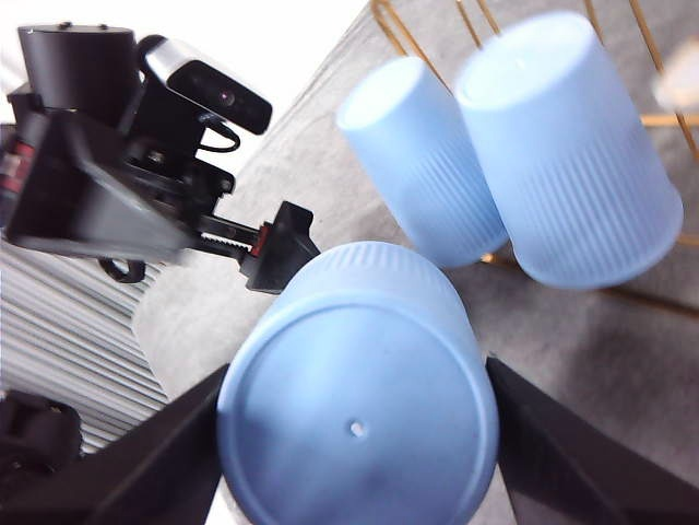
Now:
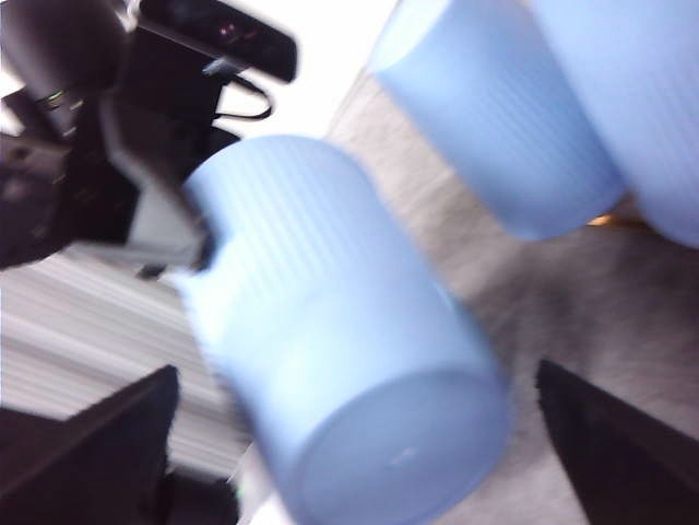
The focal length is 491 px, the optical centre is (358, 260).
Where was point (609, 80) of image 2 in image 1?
[505, 171]
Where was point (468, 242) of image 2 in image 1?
hidden
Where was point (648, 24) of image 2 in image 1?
[530, 145]
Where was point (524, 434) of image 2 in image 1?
hidden
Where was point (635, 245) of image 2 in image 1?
[510, 279]
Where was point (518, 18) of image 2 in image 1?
[451, 110]
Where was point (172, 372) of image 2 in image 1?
on the gripper
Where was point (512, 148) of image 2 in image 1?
[436, 198]
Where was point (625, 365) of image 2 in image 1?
hidden
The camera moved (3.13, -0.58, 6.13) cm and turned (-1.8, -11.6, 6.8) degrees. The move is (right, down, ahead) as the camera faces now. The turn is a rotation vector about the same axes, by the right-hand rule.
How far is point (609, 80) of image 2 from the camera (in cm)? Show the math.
Match in image 1: (505, 171)
Lens distortion: small
Without the rotation = (505, 171) rotated by (1.8, 11.6, -6.8) degrees = (609, 122)
Parallax in y = 122 - 80 = 42 px
Pixels from centre = 122 - 260 = -138 px
Depth = (focal length × move down - pixels from centre × move ahead) / parallax = (491 × (-0.58) - (-138) × 6.13) / 42 = (-284.78 - (-845.94)) / 42 = 561.16 / 42 = 13.4 cm
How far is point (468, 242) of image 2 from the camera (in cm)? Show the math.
Match in image 1: hidden, so can't triangulate
Depth ≈ 33.6 cm
